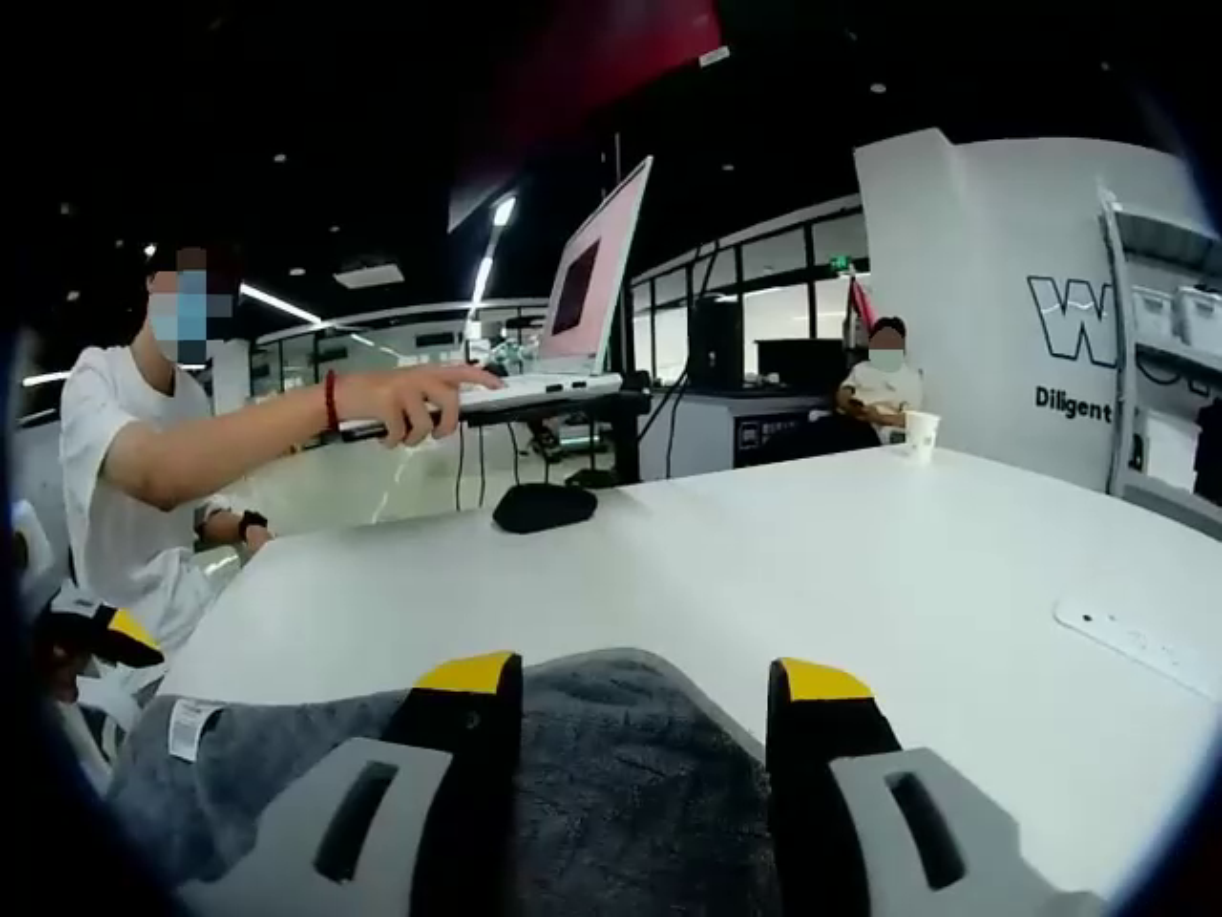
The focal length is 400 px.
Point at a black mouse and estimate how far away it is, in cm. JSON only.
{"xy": [547, 507], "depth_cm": 36.9}
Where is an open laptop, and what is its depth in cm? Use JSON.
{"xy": [575, 306], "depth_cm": 47.6}
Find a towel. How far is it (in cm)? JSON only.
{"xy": [632, 803], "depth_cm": 10.4}
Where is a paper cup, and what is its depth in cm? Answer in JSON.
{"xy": [923, 430], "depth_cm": 59.3}
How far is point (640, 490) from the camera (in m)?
0.476
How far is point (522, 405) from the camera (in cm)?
35.3
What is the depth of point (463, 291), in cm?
497.6
